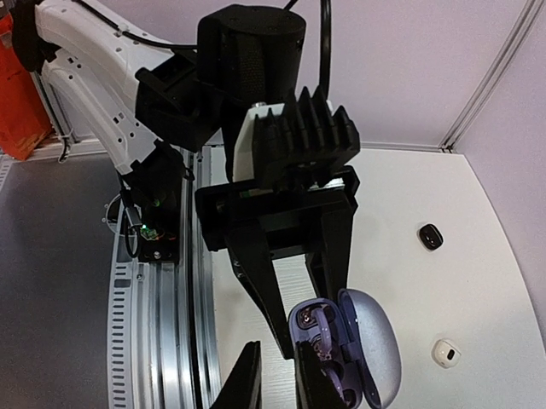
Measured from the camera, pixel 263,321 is 16 inches away.
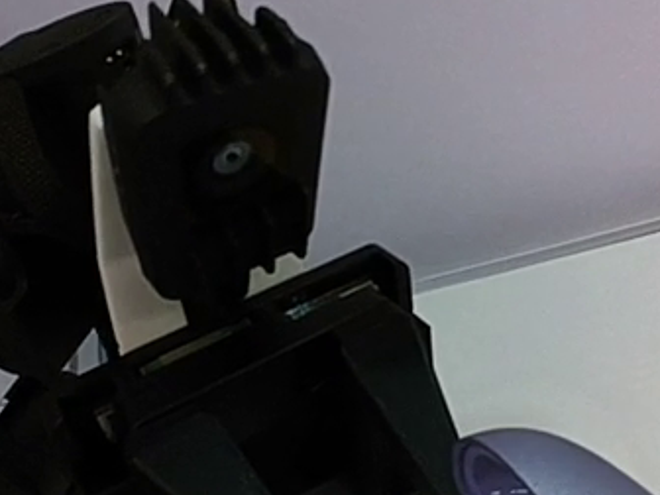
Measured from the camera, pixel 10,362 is 10 inches away.
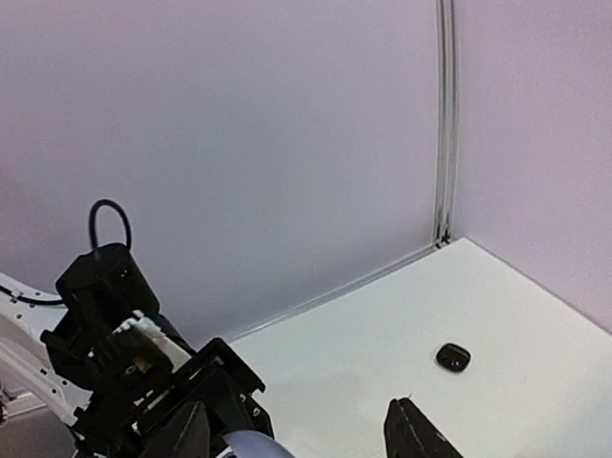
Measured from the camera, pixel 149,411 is 9 inches away.
